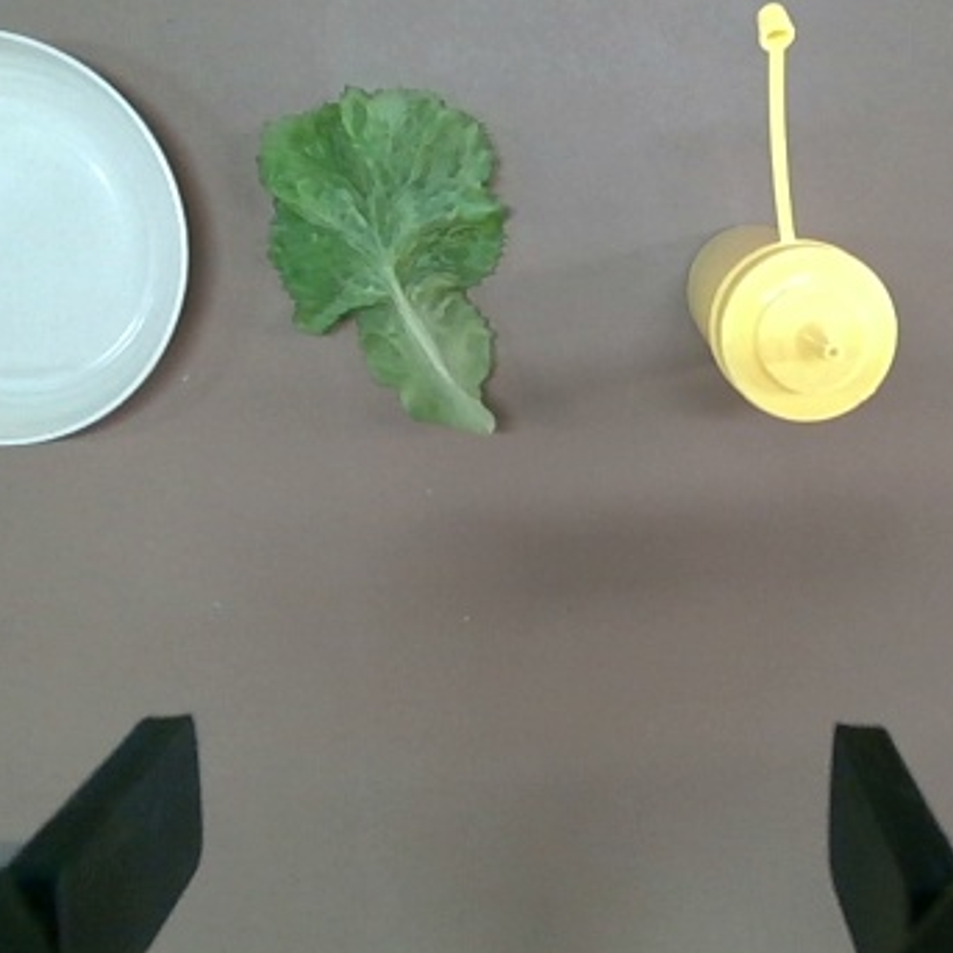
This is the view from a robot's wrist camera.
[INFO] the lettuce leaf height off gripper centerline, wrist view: up: 10.6 cm
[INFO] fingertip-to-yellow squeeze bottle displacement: right: 8.0 cm / up: 5.1 cm / forward: 20.5 cm
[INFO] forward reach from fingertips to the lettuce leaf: 36.7 cm
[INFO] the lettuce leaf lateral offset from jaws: left: 9.1 cm
